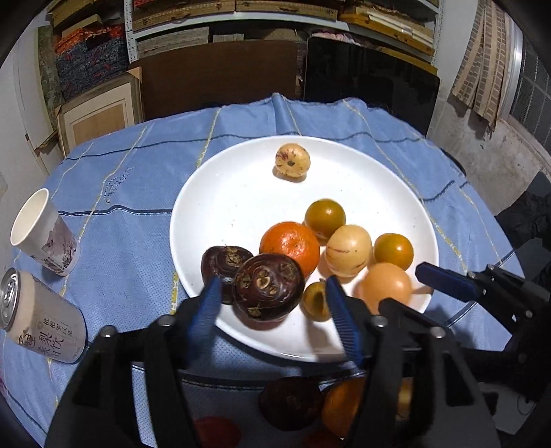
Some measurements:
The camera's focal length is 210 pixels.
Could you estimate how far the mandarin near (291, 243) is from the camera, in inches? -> About 5.7 in
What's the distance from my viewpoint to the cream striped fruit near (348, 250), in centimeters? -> About 14.7 cm
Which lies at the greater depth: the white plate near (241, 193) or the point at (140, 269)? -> The white plate near (241, 193)
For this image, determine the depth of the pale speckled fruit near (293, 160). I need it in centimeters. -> About 22.4 cm
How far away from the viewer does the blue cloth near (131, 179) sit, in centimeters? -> About 25.2 cm
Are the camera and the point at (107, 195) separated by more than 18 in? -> No
